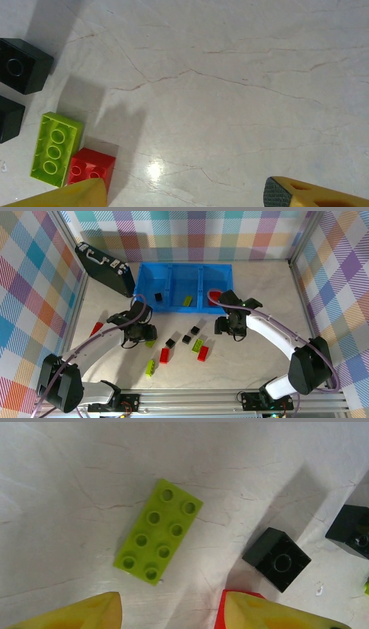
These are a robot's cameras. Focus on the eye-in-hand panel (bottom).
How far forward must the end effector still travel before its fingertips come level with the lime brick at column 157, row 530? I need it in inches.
2.4 inches.
